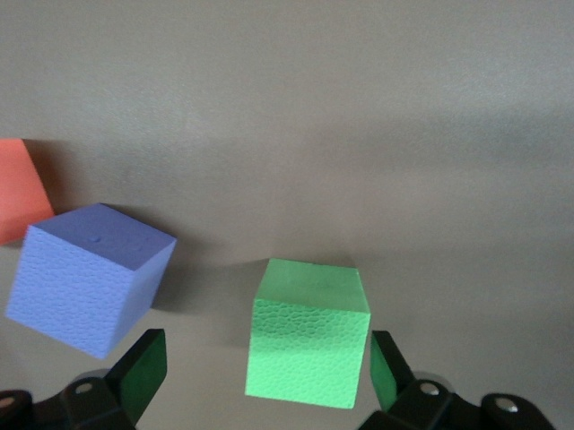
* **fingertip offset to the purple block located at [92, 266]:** 94 mm to the left / 35 mm up / 21 mm forward
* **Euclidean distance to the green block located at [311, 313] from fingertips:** 29 mm
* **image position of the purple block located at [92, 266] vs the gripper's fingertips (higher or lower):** higher
